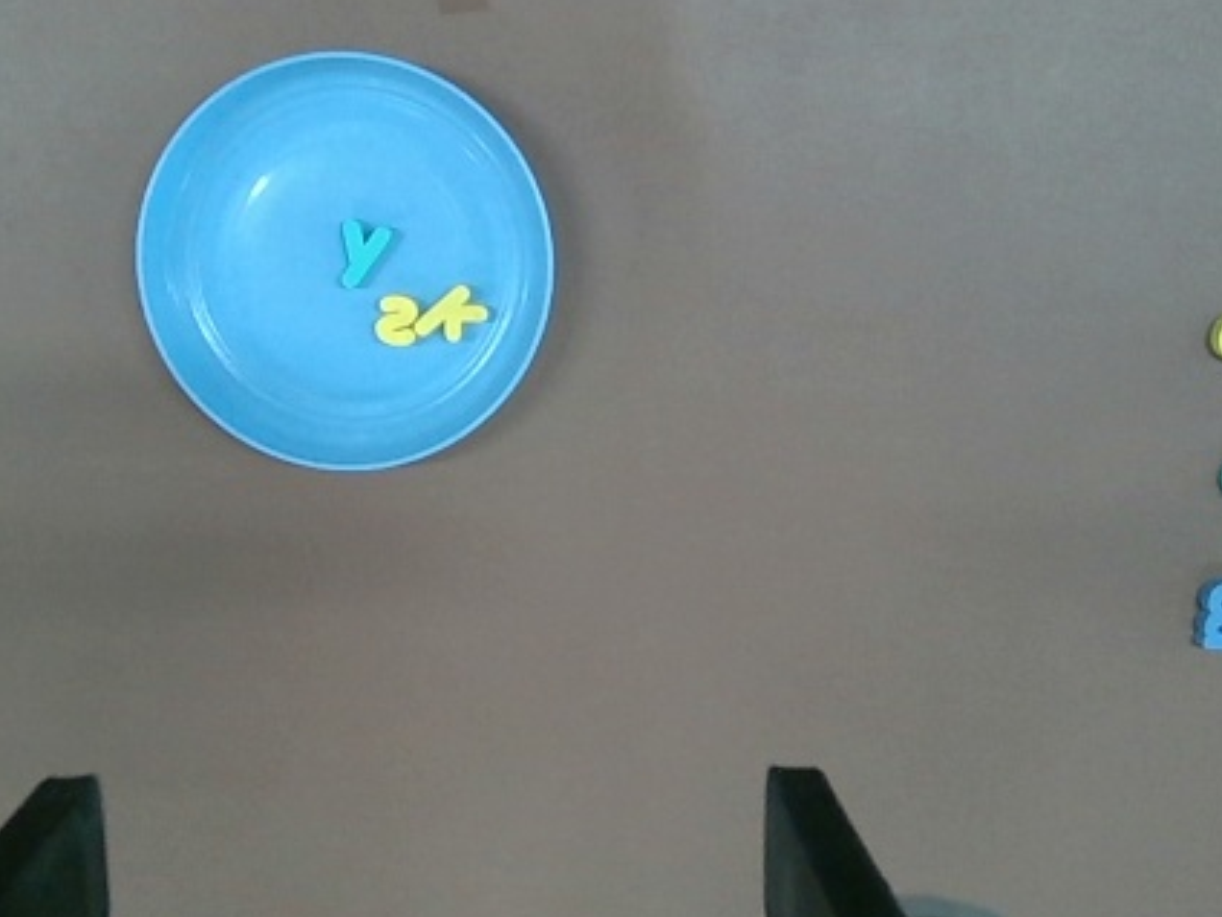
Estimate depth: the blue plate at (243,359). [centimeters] around 55.2cm
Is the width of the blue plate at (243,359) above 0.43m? no
